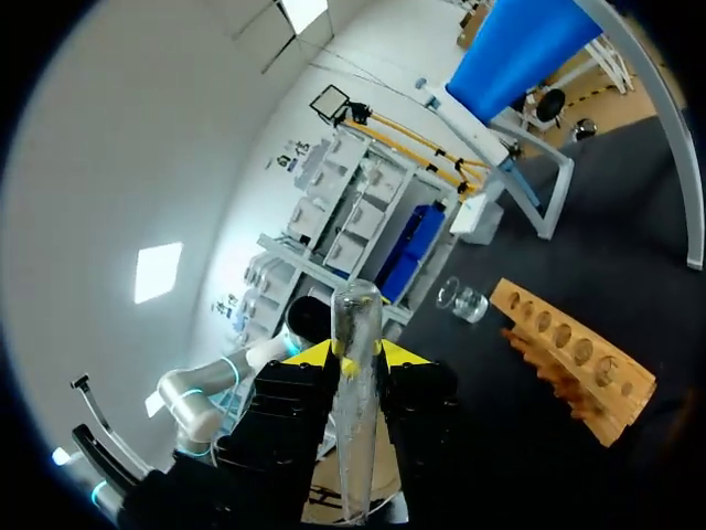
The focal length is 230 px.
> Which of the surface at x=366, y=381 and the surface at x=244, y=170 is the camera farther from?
the surface at x=244, y=170
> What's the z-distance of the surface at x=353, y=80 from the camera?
2.09 meters
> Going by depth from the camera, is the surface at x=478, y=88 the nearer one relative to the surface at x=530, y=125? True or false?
true
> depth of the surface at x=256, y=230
2.43 meters
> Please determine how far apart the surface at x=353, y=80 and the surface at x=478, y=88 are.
2.66 meters
